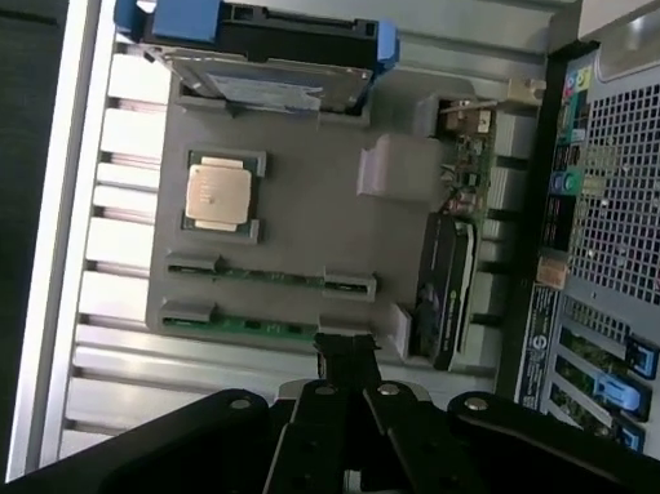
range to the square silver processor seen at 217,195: 35 centimetres
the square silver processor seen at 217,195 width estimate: 4 centimetres
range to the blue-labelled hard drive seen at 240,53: 22 centimetres
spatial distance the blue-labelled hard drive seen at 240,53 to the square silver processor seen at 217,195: 15 centimetres
